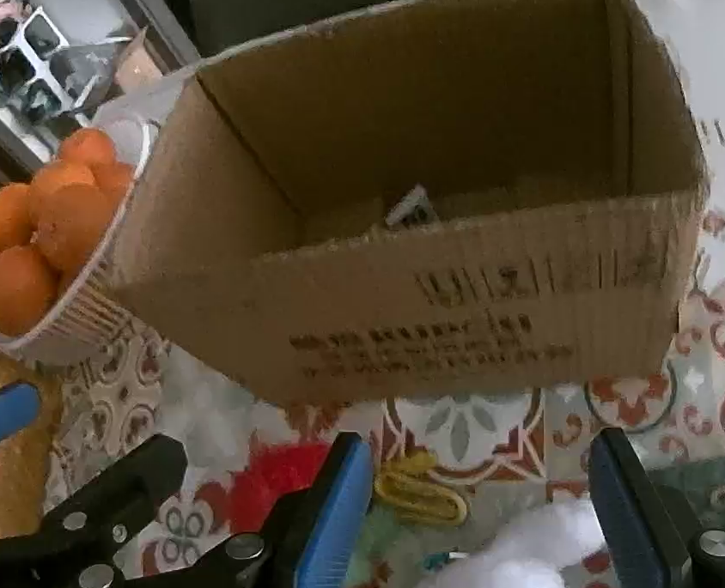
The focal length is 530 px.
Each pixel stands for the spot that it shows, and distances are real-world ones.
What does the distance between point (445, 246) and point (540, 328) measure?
6.6cm

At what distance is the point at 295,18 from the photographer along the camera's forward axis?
57.8cm

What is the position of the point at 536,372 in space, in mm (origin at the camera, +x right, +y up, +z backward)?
(82, -37, -240)

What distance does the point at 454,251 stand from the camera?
0.516ft

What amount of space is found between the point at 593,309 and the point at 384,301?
3.01 inches

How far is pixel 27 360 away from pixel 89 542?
0.391 m

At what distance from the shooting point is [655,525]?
0.229 ft

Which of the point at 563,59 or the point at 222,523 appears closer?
the point at 563,59

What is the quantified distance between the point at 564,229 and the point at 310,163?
0.222 meters

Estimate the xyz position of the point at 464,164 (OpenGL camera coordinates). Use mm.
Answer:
(62, 81, -319)

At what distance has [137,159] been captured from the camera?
0.506 meters

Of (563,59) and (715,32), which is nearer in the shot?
(563,59)

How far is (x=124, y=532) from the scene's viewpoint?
4.55 inches

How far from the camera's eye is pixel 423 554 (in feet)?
0.828

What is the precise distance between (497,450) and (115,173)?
41.9 centimetres

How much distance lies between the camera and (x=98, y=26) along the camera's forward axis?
1499 millimetres

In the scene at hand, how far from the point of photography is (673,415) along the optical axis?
0.231m

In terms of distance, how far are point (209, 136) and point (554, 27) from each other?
0.198 m

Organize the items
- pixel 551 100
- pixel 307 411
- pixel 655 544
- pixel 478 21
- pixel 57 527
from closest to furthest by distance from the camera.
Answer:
pixel 655 544 → pixel 57 527 → pixel 478 21 → pixel 551 100 → pixel 307 411

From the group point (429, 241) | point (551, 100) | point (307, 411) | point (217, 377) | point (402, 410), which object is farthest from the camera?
point (217, 377)

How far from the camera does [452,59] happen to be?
25.3 centimetres

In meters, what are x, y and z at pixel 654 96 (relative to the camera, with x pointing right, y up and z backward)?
(0.108, 0.078, -0.170)

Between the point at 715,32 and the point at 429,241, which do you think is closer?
the point at 429,241
